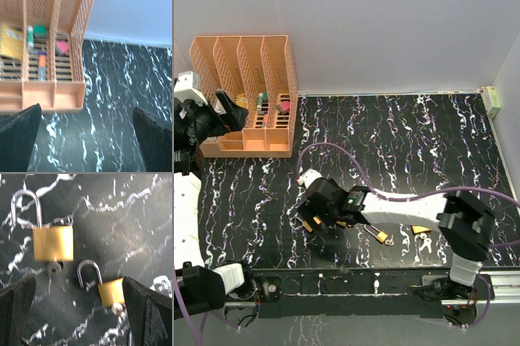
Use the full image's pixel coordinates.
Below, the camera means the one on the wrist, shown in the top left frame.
By how much, and which way, is the orange organizer at column 21, row 96 off to the side of the gripper, in inches?
Answer:
left by 6.6
Teleop check — nudging the hand 11 inches forward, would it still be short of the orange organizer at column 21, row 96?
Answer:
No.
